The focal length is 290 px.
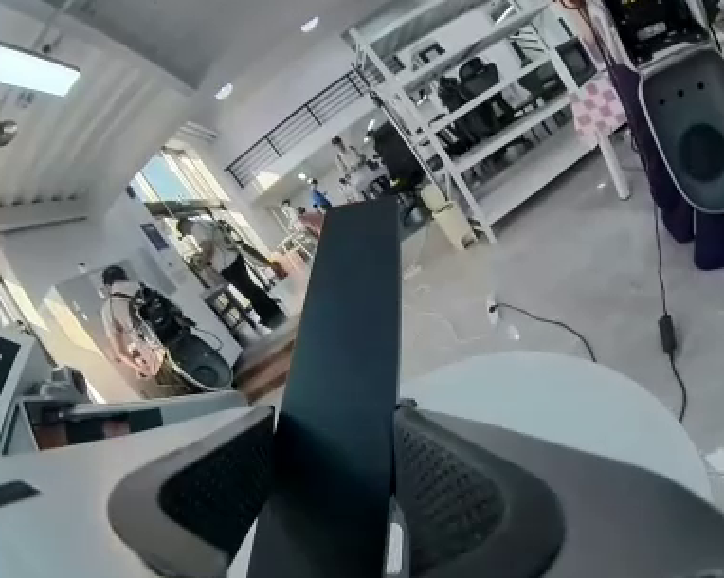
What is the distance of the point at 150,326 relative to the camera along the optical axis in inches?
58.72

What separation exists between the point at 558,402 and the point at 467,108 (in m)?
2.235

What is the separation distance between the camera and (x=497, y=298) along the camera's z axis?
161.6cm

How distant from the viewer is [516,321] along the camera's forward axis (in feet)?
4.524

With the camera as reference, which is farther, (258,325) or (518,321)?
(258,325)

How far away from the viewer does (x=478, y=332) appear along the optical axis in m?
1.494

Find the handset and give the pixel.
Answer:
(345, 366)

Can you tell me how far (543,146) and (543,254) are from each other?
165.2 cm

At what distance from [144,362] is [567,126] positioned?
14.133 feet

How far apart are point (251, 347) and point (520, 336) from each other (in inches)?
108.38

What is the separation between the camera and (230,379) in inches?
67.95

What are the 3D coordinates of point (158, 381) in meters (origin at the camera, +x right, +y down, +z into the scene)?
(-1.332, 0.634, 1.585)

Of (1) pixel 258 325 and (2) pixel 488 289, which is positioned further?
(1) pixel 258 325

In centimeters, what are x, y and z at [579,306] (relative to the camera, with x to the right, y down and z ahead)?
(101.2, 8.7, 118.6)

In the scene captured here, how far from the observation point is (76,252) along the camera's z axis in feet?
6.745

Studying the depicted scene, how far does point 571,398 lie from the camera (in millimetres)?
282

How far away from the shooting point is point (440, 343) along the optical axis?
1.614 metres

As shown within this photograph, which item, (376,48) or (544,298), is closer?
(544,298)
